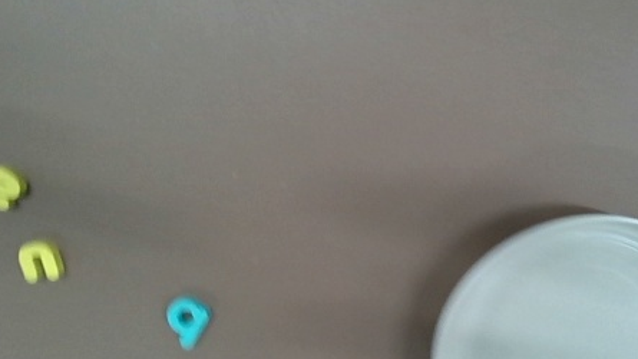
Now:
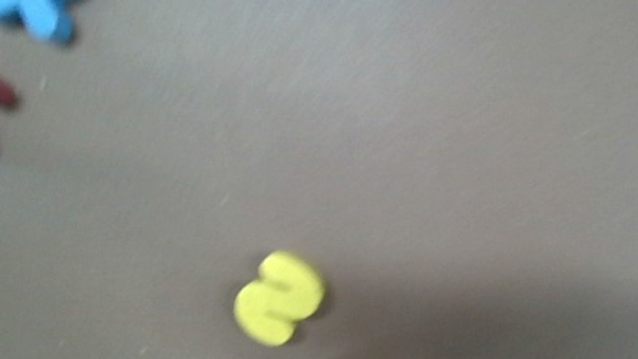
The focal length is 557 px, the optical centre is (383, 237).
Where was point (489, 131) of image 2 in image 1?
[94, 116]
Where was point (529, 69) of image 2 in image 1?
[110, 89]
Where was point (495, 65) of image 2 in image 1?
[94, 86]
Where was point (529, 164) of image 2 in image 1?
[114, 132]
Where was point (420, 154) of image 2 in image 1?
[64, 125]
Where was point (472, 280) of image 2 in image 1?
[94, 184]
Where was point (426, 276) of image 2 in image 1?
[73, 181]
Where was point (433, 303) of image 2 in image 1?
[77, 194]
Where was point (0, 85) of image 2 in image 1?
out of view
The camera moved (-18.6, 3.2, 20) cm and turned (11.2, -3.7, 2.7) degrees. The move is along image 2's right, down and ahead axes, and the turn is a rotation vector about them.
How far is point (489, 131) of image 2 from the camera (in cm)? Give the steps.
In image 1: (94, 116)
Lens distortion: small
Corrected for the turn = (94, 116) rotated by (-11.2, 3.7, -2.7) degrees = (141, 241)
Shift in x = 141 − 489 = -348 px
Pixels from centre = 141 − 383 = -242 px
Depth = (focal length × move right − pixels from centre × move ahead) ÷ shift = (557 × (-18.6) − (-242) × 20) ÷ (-348) = (-10360.2 − (-4840)) ÷ (-348) = -5520.2 ÷ (-348) = 15.9 cm
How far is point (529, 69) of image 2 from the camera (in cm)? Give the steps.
In image 1: (110, 89)
Lens distortion: small
Corrected for the turn = (110, 89) rotated by (-11.2, 3.7, -2.7) degrees = (157, 215)
Shift in x = 157 − 529 = -372 px
Pixels from centre = 157 − 383 = -226 px
Depth = (focal length × move right − pixels from centre × move ahead) ÷ shift = (557 × (-18.6) − (-226) × 20) ÷ (-372) = (-10360.2 − (-4520)) ÷ (-372) = -5840.2 ÷ (-372) = 15.7 cm
